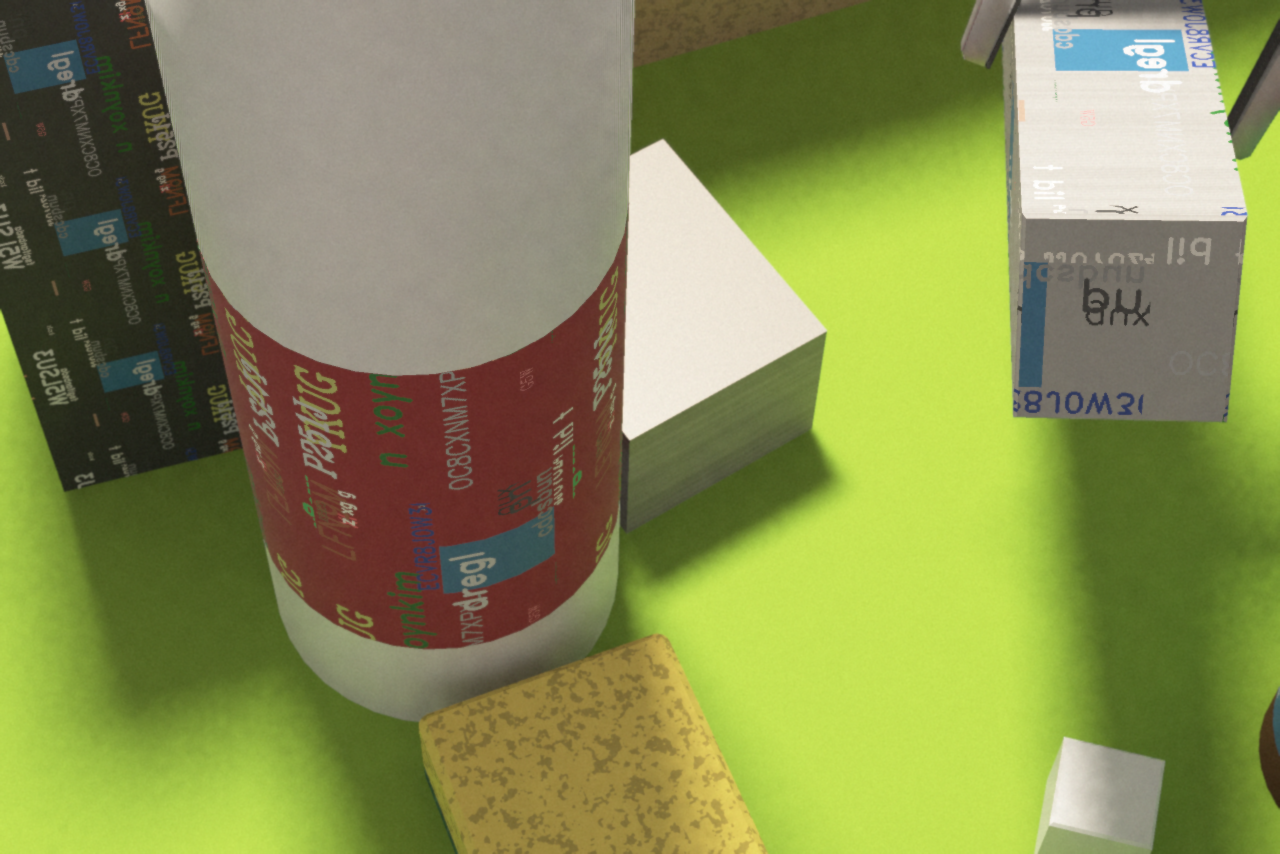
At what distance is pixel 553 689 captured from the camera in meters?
0.57

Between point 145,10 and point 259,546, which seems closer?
point 145,10

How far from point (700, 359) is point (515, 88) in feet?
0.67

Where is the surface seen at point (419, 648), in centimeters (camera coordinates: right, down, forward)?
(-5.1, 5.2, 56.1)

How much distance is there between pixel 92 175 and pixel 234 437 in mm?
117

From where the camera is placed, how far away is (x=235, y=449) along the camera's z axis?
0.64 m

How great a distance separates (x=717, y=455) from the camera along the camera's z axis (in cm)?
62.2

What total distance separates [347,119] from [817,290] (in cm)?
28.6

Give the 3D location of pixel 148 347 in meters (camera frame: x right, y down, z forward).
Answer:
(-0.120, -0.019, 0.587)

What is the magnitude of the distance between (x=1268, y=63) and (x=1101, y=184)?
94 mm

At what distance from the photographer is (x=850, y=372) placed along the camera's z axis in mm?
654

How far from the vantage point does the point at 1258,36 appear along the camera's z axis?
72.3 cm

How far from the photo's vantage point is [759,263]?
24.28 inches

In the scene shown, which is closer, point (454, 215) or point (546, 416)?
point (454, 215)

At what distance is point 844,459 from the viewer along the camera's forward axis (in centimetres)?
63.9

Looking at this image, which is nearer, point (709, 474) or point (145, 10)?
point (145, 10)

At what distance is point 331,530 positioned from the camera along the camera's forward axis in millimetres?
524

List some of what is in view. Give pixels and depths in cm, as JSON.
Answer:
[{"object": "box", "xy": [1119, 213], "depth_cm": 45.3}]
